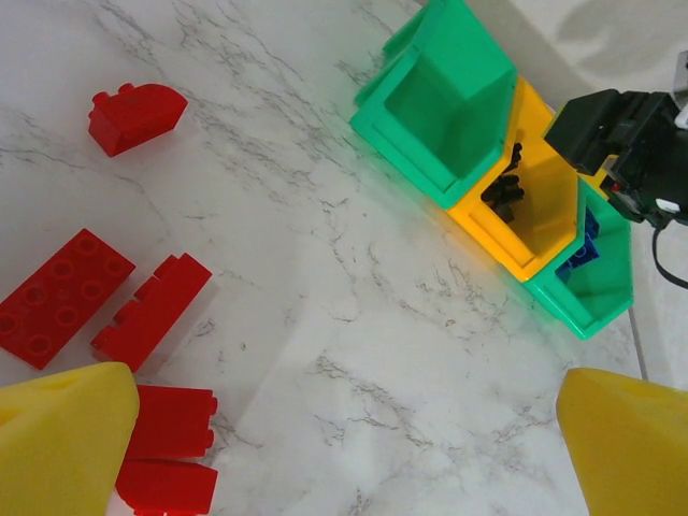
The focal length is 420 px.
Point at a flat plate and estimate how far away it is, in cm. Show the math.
Pixel: (59, 296)
Endpoints: (33, 274), (85, 323)
Size in pixels = sqrt((85 - 33)**2 + (323 - 274)**2) = 71 px
True size ~ 3.1 cm
Distance = focal length * true size / size in pixels = 420 * 3.1 / 71 = 18.3 cm
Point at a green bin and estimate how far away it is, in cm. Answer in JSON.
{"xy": [591, 301], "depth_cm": 48.2}
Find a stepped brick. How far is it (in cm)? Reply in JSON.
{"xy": [151, 312], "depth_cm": 20.8}
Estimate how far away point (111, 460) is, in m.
0.085
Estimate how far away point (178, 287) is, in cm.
21.9
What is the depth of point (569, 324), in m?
0.459
